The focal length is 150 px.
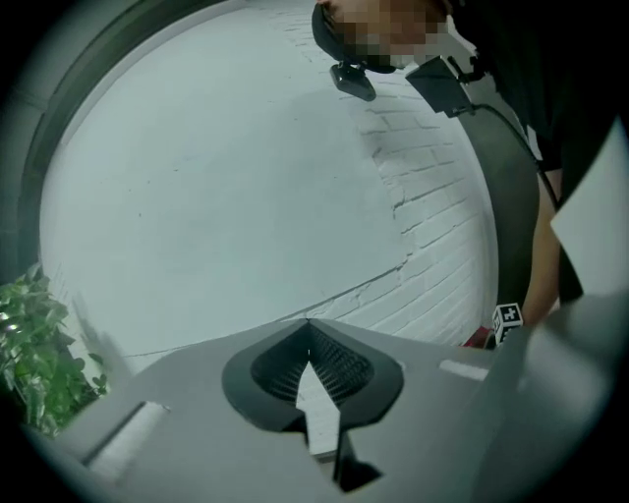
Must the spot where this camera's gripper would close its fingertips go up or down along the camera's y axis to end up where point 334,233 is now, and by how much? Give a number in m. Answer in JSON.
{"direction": "up", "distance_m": 0.087}

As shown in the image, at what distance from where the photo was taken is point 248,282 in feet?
0.94

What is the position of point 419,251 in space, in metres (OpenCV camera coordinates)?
(0.268, 0.003, 0.334)

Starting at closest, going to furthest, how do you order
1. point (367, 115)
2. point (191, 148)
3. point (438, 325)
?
point (191, 148)
point (367, 115)
point (438, 325)

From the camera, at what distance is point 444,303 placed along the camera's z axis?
367 millimetres

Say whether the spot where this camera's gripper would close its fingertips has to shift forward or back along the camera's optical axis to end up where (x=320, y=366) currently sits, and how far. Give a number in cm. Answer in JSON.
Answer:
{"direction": "back", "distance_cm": 2.0}

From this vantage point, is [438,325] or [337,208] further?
[438,325]

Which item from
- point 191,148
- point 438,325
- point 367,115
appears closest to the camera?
point 191,148

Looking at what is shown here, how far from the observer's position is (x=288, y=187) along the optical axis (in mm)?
278

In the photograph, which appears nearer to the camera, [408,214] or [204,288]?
[204,288]

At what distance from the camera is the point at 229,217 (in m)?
0.27

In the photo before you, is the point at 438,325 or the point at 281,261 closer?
the point at 281,261

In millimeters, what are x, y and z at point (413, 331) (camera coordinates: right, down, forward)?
(293, 243, 360)

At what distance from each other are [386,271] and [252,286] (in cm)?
30.1

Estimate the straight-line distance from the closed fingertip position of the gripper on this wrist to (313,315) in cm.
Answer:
22.4

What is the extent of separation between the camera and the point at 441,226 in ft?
1.11

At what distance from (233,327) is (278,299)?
131 mm

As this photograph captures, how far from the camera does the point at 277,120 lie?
0.26 meters

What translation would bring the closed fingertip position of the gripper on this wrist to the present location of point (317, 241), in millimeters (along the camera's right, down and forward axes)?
(-1, -71, 186)

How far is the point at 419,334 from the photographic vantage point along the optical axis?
36.5 centimetres

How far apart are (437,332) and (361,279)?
37.9 centimetres

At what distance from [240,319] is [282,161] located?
13.73 inches

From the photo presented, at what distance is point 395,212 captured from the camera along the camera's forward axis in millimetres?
314

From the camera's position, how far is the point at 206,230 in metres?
0.26

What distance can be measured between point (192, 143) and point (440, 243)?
67.9cm

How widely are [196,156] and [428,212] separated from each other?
0.58 metres

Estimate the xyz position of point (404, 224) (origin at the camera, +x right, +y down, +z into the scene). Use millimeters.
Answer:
(215, -61, 320)
